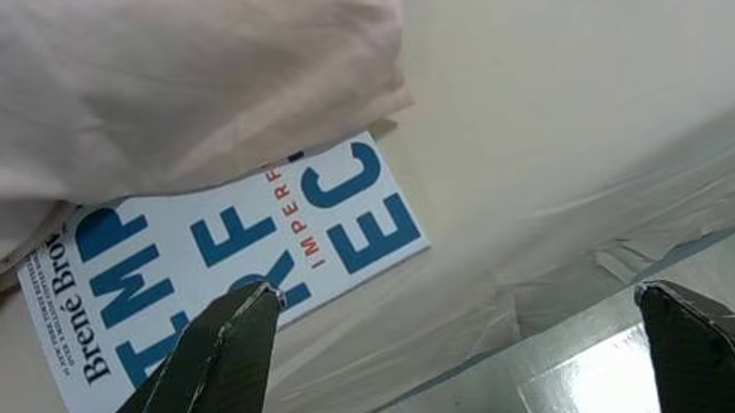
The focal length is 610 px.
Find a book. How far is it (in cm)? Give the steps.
Pixel: (225, 276)
Endpoints: (42, 345), (385, 160)
Span in pixels = √((385 − 42)² + (345 − 160)²) = 390 px
True span ≈ 21.1 cm
Distance from the camera = focal length × true span / span in pixels = 610 × 21.1 / 390 = 33.0 cm
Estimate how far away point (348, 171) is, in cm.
34.2
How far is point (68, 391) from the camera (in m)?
0.324
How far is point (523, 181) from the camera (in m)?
0.352
